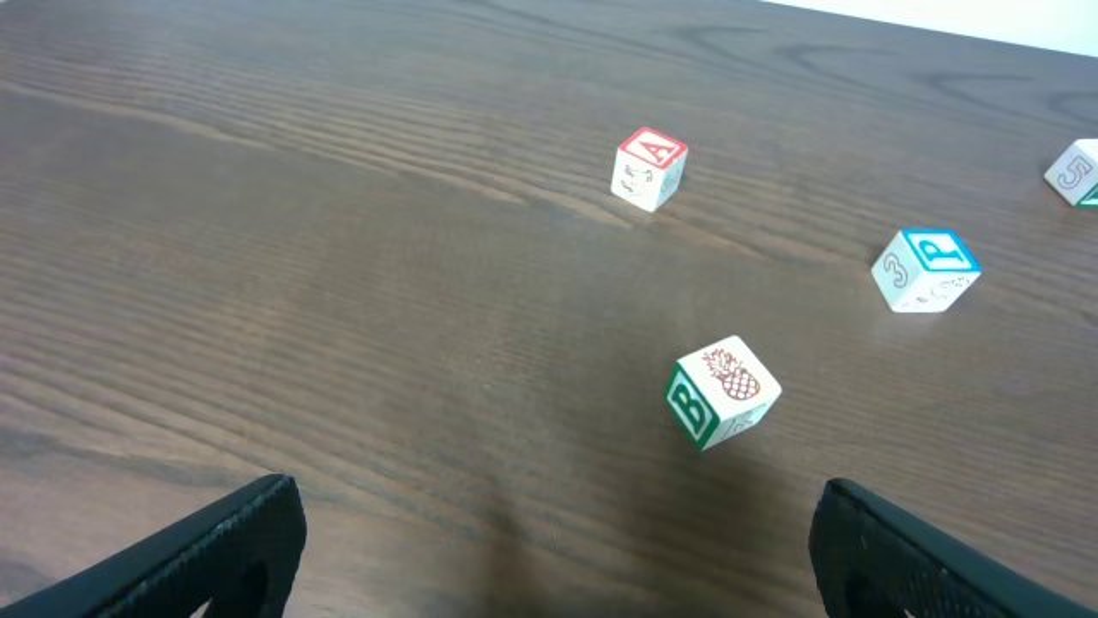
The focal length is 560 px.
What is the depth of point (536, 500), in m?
0.211
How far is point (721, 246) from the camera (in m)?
0.304
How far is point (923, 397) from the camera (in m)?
0.251
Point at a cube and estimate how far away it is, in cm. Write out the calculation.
Location: (723, 387)
Edge pixels: (678, 416), (761, 364)
Apparent span = sqrt((761 - 678)^2 + (416 - 364)^2) = 98 px
True span ≈ 3.9 cm
Depth = focal length * true span / apparent span = 560 * 3.9 / 98 = 22.3 cm
